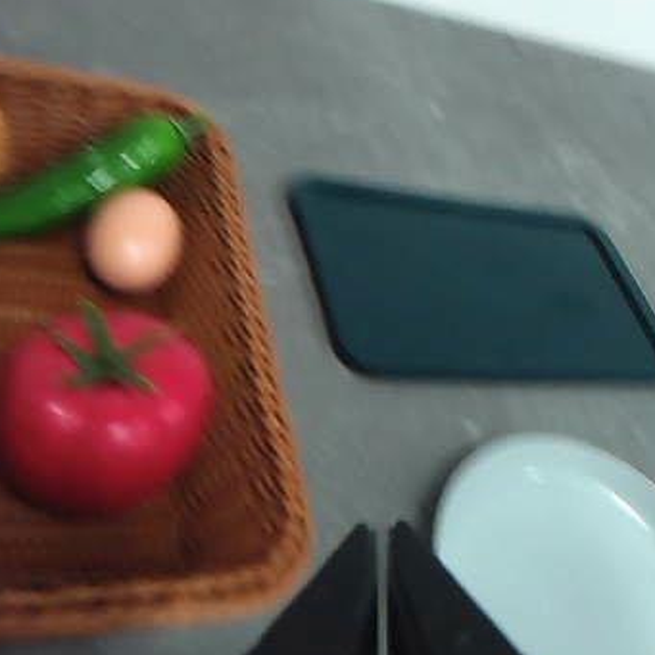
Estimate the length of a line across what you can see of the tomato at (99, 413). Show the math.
True size ≈ 7.8 cm
Opposite edges: (80, 512), (120, 312)
Apparent size = √((120 - 80)² + (512 - 312)²) = 204 px
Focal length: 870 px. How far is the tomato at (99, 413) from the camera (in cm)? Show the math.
Distance = focal length × true size / apparent size = 870 × 7.8 / 204 = 33.3 cm
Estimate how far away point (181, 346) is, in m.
0.35
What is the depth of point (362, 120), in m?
0.66
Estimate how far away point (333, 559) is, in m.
0.11
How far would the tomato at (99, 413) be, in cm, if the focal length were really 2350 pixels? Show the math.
Distance = focal length × true size / apparent size = 2350 × 7.8 / 204 = 89.9 cm
